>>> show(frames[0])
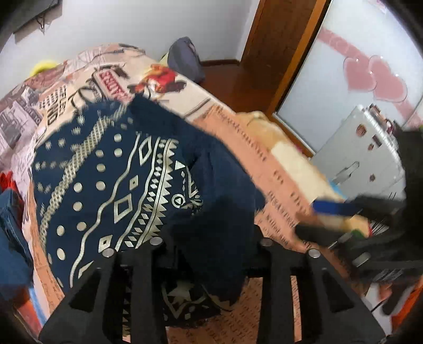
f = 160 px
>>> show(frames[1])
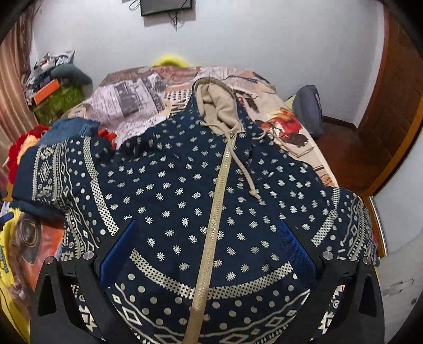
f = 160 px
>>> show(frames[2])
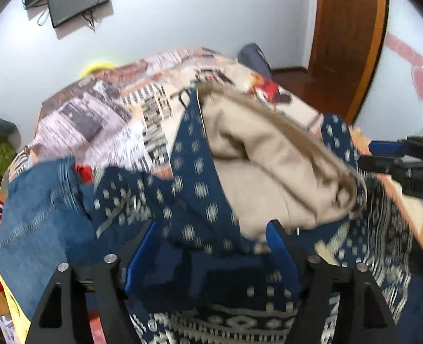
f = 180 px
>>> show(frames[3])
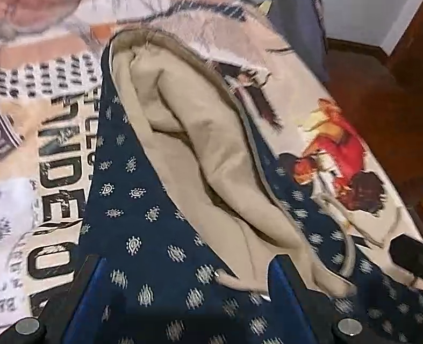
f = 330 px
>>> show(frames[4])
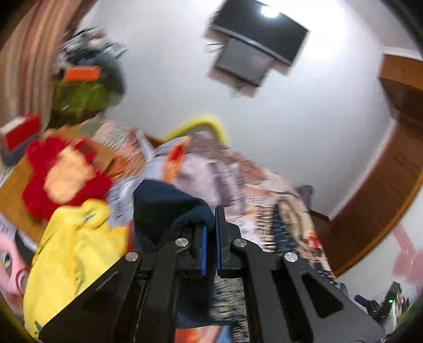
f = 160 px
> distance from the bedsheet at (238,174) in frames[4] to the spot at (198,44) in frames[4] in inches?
44.1
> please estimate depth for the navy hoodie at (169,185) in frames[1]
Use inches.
9.5
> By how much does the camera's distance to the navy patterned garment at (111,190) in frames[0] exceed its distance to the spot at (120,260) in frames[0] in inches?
2.6
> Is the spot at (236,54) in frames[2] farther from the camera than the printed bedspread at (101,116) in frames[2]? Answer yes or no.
Yes
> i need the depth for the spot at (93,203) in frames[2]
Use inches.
7.1
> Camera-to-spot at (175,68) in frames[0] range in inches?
44.5
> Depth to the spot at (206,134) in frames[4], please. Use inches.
55.6
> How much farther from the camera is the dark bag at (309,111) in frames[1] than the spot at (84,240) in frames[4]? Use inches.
33.8
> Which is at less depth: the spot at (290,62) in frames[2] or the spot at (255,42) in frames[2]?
spot at (255,42) in frames[2]
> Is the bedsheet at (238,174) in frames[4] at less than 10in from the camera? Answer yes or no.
No
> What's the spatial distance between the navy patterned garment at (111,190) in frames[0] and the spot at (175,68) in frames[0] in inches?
52.8
